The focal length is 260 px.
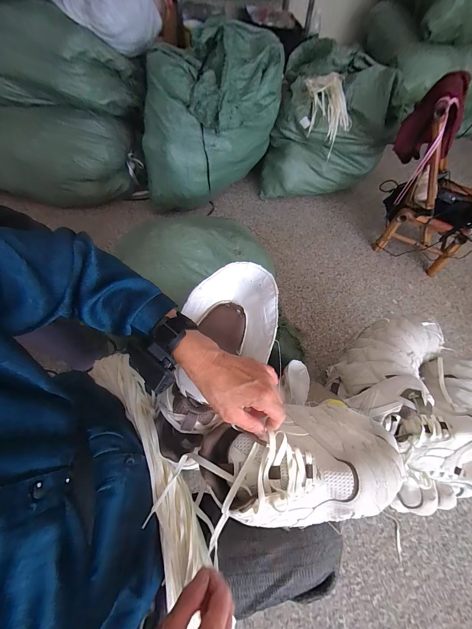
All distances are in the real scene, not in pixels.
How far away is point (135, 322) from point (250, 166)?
1.30 m

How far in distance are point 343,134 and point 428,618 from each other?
168.0 centimetres

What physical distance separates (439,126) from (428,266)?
0.61m

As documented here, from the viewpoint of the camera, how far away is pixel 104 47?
1.14 m

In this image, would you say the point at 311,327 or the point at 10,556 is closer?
the point at 10,556

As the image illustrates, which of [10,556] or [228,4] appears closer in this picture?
[10,556]

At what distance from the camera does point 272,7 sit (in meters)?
1.47

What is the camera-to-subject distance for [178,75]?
101.4cm

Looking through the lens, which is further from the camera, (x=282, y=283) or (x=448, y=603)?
(x=282, y=283)

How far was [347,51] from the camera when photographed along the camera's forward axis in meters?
1.07

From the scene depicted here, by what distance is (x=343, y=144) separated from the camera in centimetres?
120.5

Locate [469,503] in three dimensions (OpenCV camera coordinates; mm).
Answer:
(719, 580, 784)

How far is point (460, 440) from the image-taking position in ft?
1.66

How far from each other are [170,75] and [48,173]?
75.0cm

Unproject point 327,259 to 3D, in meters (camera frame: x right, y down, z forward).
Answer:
(0.443, -0.269, 1.239)

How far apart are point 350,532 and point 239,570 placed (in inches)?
22.77

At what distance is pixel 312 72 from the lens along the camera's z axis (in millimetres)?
1152

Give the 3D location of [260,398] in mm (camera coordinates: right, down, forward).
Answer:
(28, 96, 291)

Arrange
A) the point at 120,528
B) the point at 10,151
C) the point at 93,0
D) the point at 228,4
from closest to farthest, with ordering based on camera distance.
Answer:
1. the point at 120,528
2. the point at 93,0
3. the point at 10,151
4. the point at 228,4

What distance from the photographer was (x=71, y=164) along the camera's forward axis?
1231mm

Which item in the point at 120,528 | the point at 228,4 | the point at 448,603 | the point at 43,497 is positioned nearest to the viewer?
the point at 43,497

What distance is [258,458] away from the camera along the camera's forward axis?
1.095ft

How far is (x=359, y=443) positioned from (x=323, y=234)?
44.91 inches
